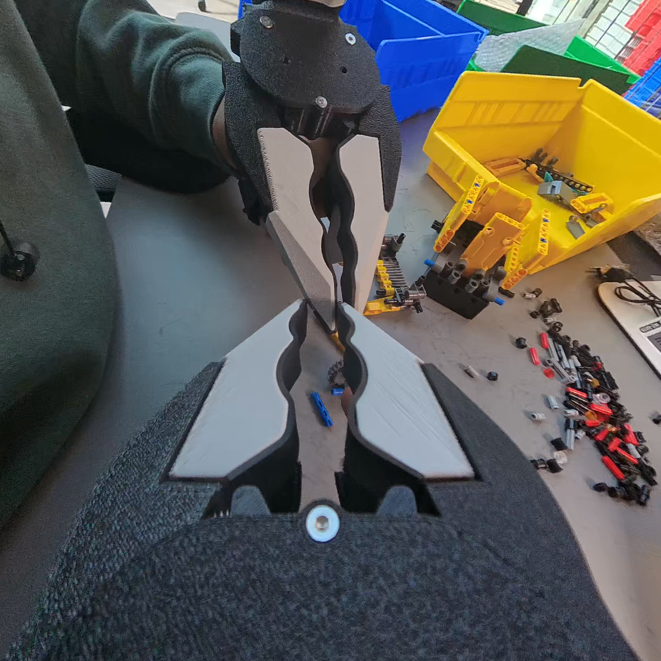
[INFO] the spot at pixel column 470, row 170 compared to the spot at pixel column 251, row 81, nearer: The spot at pixel column 251, row 81.
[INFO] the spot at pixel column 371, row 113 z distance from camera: 16 cm.
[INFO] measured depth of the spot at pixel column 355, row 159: 15 cm.
